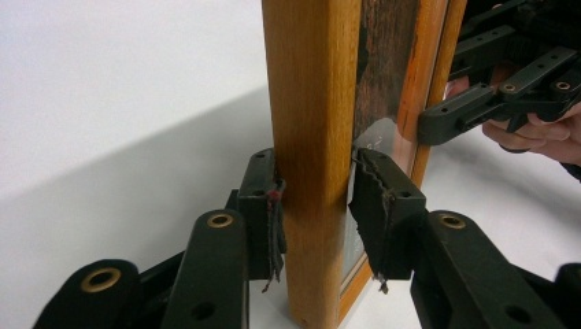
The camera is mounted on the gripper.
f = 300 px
> I'm trying to tell which is farther from the camera, the spot at <48, 285> or the spot at <384, 261>.
spot at <48, 285>
> Which has the larger distance to the camera, the spot at <62, 67> or the spot at <254, 185>?
spot at <62, 67>
> Is the spot at <559, 111> at a shallower depth than the spot at <47, 52>? Reply YES or NO.
YES
